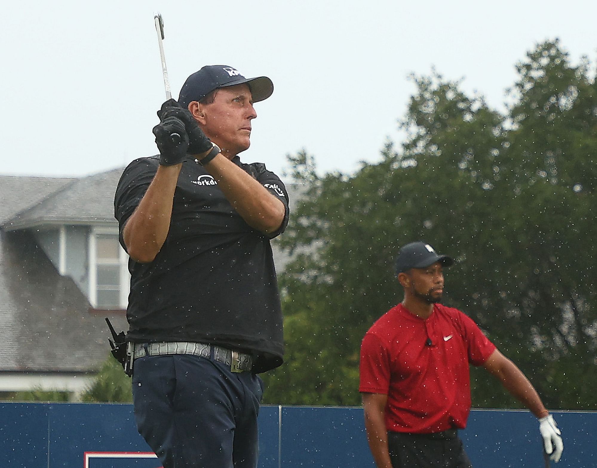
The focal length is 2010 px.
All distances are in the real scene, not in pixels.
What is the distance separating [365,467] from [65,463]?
6.56ft

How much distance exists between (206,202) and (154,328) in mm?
455

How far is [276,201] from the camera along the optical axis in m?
6.14

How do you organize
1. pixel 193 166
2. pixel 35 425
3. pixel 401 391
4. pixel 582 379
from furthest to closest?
pixel 582 379 → pixel 35 425 → pixel 401 391 → pixel 193 166

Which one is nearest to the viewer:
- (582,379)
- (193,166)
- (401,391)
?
(193,166)

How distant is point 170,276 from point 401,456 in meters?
4.39

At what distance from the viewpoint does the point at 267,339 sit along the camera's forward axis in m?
6.02

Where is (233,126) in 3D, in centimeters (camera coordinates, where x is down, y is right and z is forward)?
(-34, -21, 640)

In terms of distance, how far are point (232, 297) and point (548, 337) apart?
35.3 metres

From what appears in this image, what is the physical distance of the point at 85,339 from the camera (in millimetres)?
50812

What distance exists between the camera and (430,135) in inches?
1741

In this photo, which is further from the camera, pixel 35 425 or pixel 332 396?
pixel 332 396

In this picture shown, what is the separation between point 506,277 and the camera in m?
41.1

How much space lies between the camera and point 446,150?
4187cm

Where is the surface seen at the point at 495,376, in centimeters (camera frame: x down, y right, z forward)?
(77, 107, 1087)

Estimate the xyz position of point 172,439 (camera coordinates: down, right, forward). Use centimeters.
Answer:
(58, -36, 573)

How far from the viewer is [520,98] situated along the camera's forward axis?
4200 centimetres

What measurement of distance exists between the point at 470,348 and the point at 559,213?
2907 cm

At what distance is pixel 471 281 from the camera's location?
136 ft

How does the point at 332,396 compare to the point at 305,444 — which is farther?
the point at 332,396

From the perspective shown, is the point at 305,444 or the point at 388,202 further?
the point at 388,202

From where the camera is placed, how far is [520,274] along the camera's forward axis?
4066 cm

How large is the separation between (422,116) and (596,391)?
31.0 feet
